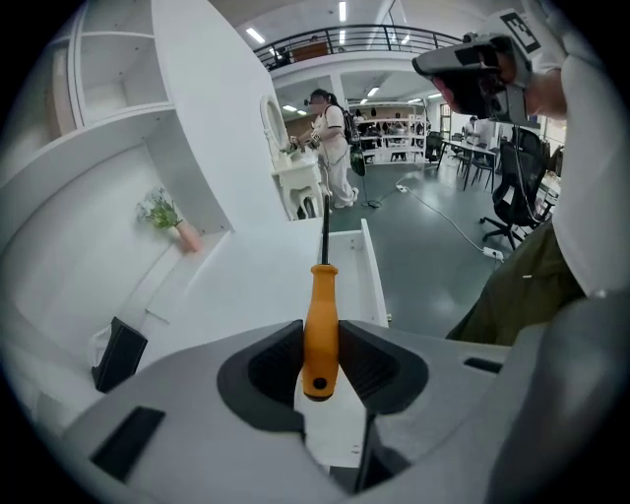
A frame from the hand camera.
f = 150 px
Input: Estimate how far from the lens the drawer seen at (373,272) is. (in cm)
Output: 31.3 centimetres.
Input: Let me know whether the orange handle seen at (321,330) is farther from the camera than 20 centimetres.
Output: No.
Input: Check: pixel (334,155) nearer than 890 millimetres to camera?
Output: No.
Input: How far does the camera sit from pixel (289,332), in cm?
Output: 8.6 centimetres.
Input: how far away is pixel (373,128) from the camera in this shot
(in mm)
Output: 3221 millimetres.
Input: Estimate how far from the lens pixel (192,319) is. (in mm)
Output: 303 millimetres.
